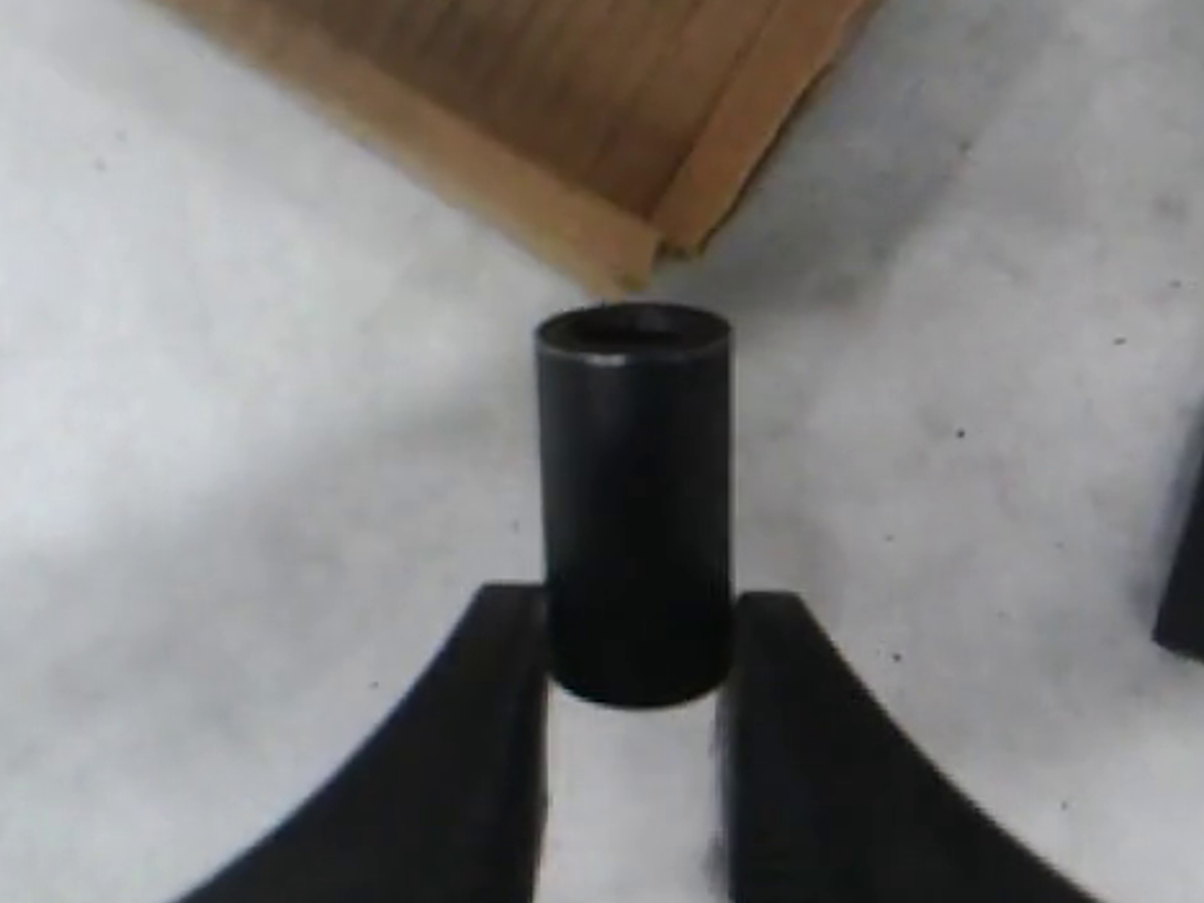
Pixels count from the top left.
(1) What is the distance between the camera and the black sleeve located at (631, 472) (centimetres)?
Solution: 11.0 centimetres
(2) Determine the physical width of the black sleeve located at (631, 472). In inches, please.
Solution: 0.7 inches
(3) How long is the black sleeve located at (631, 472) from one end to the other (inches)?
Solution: 1.5 inches
